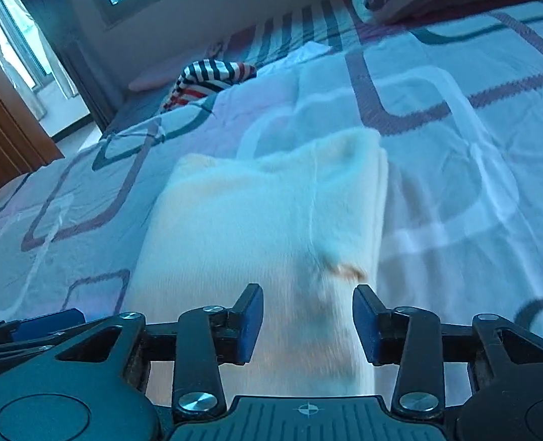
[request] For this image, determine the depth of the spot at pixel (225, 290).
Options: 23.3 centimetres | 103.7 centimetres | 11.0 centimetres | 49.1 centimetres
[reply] 23.3 centimetres
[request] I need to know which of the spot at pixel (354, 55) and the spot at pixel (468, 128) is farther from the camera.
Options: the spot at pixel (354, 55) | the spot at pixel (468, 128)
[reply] the spot at pixel (354, 55)
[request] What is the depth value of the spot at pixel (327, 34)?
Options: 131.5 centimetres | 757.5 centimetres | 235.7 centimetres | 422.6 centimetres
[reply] 131.5 centimetres
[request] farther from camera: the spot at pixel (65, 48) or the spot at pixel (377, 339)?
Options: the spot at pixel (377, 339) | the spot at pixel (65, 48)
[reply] the spot at pixel (65, 48)
